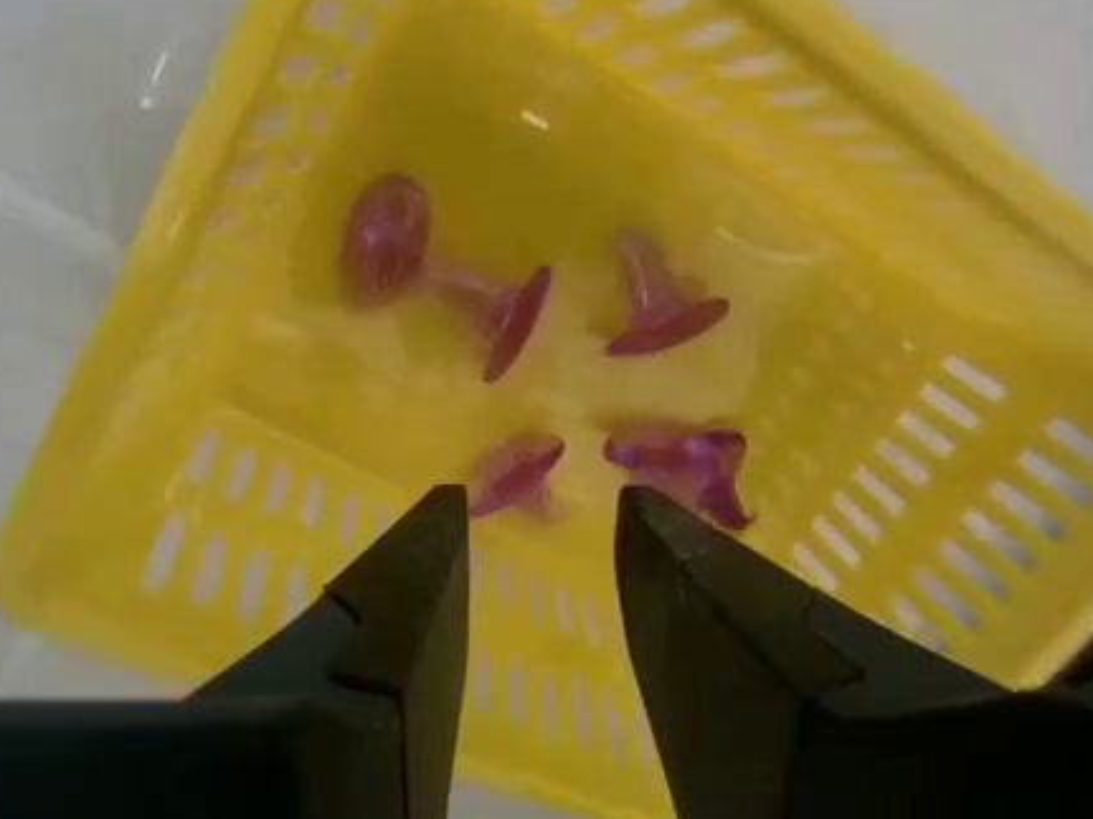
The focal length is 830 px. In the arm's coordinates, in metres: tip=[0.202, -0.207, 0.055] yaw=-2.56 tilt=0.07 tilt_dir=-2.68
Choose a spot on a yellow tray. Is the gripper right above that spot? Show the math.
Yellow tray: pixel (1010, 419)
Spot straight below the gripper: (516, 391)
Error right in the picture ≈ 0.089 m
Error up in the picture ≈ -0.001 m
Picture right, in the arm's axes = (cos(yaw), sin(yaw)) = (cos(-2.56), sin(-2.56)) = (-0.836, -0.549)
Picture up, in the arm's axes = (-sin(yaw), cos(yaw)) = (0.549, -0.836)
Move = error right · picture right + error up · picture up = 0.089 · (-0.836, -0.549) + (-0.001) · (0.549, -0.836) = (-0.075, -0.048) m
New position = tip + move = (0.202, -0.207) + (-0.075, -0.048) = (0.127, -0.255) m
Length of the move = √((-0.075)² + (-0.048)²) = 0.089 m
Lined up (within 0.02 m)? 0.089 ≥ 0.02, so no
